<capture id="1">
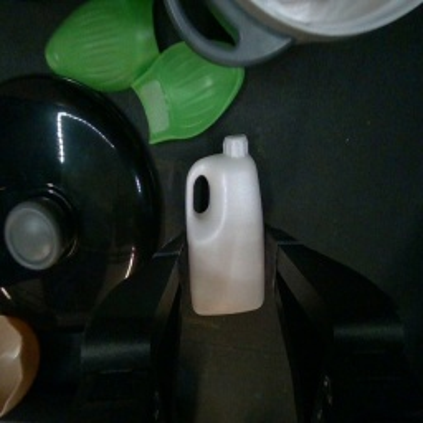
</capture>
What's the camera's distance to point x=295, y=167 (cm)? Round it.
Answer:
About 15 cm
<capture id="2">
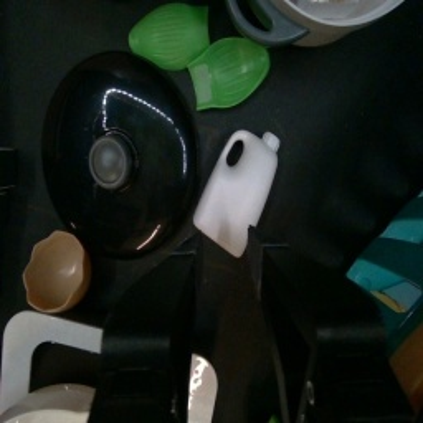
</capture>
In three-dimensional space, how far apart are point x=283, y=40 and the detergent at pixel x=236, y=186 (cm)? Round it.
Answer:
About 7 cm
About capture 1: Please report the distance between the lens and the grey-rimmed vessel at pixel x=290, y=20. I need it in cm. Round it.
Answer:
About 9 cm
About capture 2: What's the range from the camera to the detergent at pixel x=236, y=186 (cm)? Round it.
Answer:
About 18 cm
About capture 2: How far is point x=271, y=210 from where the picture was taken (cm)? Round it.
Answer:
About 20 cm
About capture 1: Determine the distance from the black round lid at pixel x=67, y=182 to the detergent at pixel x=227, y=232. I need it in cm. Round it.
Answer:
About 9 cm
